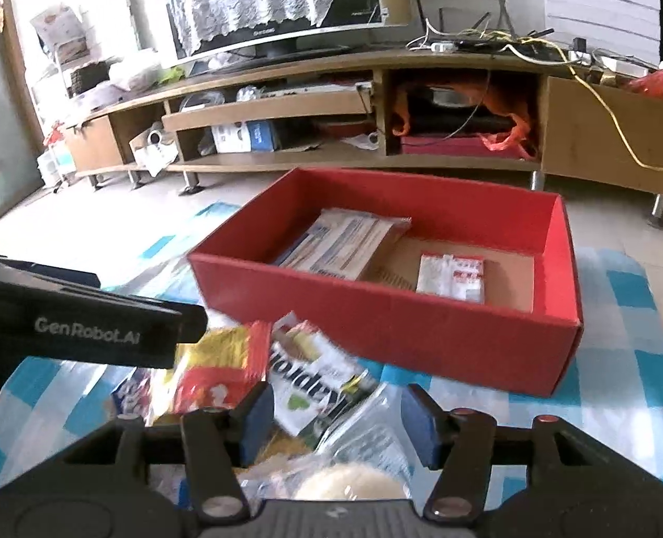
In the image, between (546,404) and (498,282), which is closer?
(546,404)

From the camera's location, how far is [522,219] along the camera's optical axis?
1.142ft

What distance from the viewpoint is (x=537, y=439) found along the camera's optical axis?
0.238ft

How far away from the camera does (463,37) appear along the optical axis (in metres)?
0.869

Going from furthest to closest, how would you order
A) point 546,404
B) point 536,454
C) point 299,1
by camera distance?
1. point 299,1
2. point 546,404
3. point 536,454

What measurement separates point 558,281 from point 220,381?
0.251 metres

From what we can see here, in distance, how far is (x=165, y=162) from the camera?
127.4 centimetres

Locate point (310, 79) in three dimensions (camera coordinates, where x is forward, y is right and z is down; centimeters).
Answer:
(98.6, -6.0, -52.3)

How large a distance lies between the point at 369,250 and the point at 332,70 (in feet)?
2.394

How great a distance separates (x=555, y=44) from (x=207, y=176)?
1.215 metres

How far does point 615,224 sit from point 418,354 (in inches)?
36.08

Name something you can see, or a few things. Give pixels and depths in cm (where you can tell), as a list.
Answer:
- clear bag (364, 461)
- white-and-green packet (317, 382): 21.6 cm

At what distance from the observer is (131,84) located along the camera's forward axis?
1277mm

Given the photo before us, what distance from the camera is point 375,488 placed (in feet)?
0.513

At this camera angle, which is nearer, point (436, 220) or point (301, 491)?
point (301, 491)

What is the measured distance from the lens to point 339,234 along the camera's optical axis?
15.19 inches

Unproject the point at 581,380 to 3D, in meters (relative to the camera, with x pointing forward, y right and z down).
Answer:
(0.233, 0.182, 0.077)

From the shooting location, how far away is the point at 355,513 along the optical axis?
0.174 ft
